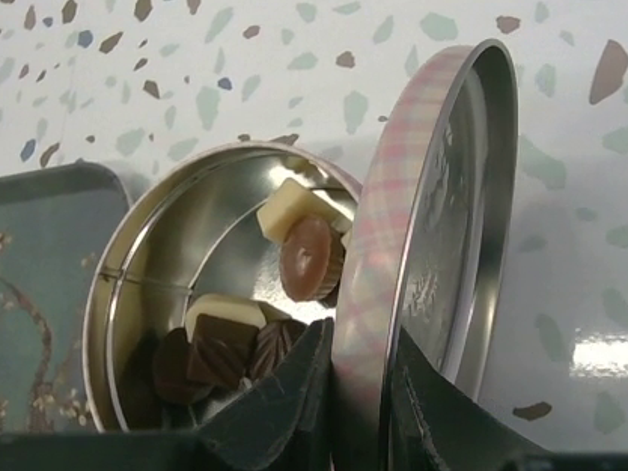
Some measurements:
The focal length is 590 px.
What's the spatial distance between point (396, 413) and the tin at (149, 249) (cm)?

About 19.3 cm.

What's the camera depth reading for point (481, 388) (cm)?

About 22.0 cm.

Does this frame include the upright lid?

Yes.

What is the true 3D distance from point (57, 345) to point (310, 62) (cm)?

About 20.6 cm.

